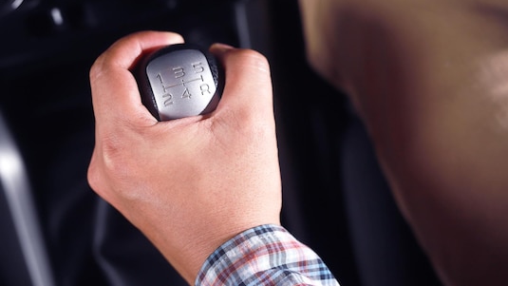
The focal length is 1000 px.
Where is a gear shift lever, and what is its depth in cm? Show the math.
Location: (179, 82)
Opposite edges: (137, 81), (221, 82)
Size in pixels = √((221 - 137)² + (82 - 81)²) = 84 px
Physical size ≈ 5.0 cm
Distance = focal length · physical size / size in pixels = 1000 · 5.0 / 84 = 59.5 cm
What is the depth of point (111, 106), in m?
0.575
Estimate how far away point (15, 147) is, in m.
0.715
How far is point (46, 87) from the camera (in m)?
0.750
